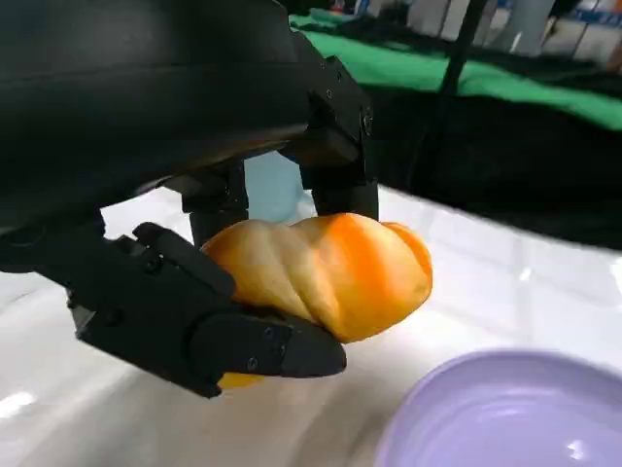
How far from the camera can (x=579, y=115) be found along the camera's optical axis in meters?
0.573

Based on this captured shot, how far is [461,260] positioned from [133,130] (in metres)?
0.322

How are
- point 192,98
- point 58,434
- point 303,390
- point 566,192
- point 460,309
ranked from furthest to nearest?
point 566,192 → point 460,309 → point 303,390 → point 58,434 → point 192,98

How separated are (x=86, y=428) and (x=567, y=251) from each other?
1.426 ft

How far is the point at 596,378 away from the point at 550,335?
0.078 m

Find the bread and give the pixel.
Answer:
[326,273]

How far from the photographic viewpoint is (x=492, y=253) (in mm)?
361

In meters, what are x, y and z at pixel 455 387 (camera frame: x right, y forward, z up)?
(0.069, 0.188, -0.076)

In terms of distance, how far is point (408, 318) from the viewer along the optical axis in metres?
0.257

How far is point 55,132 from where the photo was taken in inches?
2.13

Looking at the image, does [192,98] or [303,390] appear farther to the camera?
[303,390]

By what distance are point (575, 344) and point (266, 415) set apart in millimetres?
221

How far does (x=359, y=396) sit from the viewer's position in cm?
19.6

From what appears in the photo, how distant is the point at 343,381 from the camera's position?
0.202m

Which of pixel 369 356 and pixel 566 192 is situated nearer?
pixel 369 356

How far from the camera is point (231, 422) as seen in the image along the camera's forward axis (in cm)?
17.1

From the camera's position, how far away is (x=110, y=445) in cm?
15.3

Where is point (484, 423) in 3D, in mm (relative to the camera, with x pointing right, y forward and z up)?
(82, 184, -92)
